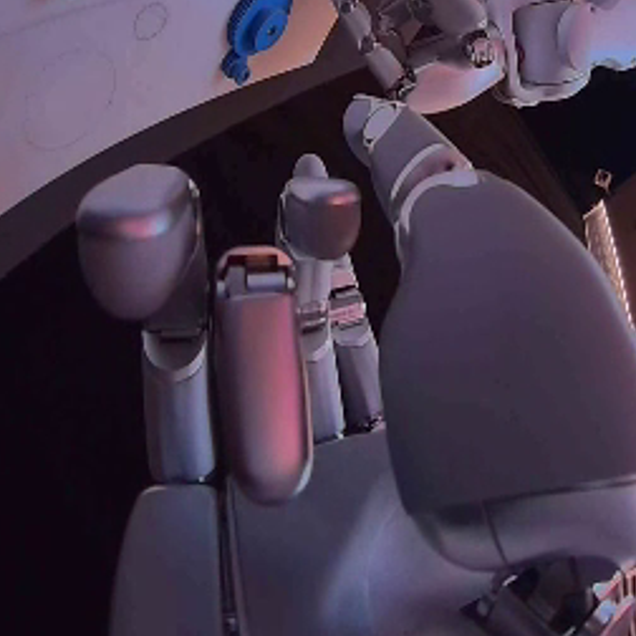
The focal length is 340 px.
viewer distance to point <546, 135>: 2.211 m.
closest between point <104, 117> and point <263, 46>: Point <104, 117>.
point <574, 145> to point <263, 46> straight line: 3.040 m.
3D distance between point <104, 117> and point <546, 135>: 3.056 m.
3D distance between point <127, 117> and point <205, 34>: 0.077 m.
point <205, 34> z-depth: 0.218 m.
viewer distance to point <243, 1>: 0.214 m.
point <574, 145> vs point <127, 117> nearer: Point <127, 117>.
